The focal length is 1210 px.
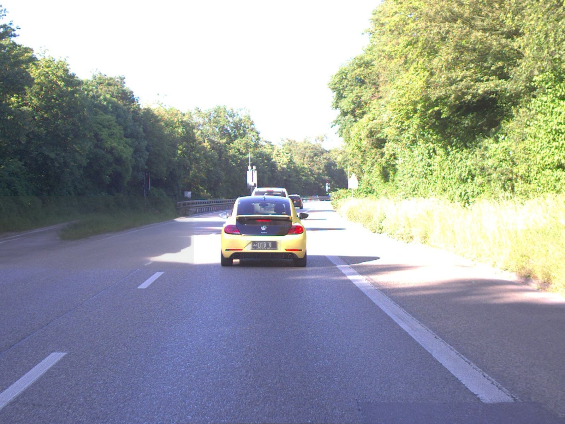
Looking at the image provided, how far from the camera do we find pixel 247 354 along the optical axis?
11.3 meters

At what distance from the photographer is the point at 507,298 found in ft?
58.3

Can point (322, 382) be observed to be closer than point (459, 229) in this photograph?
Yes

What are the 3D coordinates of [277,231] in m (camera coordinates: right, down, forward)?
(-0.10, 0.38, 23.52)

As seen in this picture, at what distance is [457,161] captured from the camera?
163ft

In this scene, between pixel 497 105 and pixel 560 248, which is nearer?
pixel 560 248

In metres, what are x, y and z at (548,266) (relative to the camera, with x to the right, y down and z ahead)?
(4.55, 0.92, 20.71)

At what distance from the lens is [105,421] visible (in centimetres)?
803

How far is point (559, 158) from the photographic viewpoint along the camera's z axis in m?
34.7

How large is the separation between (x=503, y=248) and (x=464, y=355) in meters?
13.9

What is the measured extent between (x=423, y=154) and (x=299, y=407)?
182 ft

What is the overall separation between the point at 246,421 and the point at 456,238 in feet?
81.1

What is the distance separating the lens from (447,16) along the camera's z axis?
39137 mm

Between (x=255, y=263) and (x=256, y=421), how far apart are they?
17.6 meters

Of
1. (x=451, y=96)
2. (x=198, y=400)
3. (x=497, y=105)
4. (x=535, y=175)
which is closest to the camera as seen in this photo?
(x=198, y=400)

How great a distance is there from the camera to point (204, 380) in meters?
9.76

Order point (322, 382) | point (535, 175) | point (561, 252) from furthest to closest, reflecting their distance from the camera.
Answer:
point (535, 175) → point (561, 252) → point (322, 382)

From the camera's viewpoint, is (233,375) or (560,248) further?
(560,248)

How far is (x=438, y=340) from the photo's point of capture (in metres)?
12.6

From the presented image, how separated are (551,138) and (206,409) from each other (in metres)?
29.0

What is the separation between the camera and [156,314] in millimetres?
14799

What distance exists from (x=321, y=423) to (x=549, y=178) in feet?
96.7

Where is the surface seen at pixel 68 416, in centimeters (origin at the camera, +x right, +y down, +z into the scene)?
(-144, 137, 814)
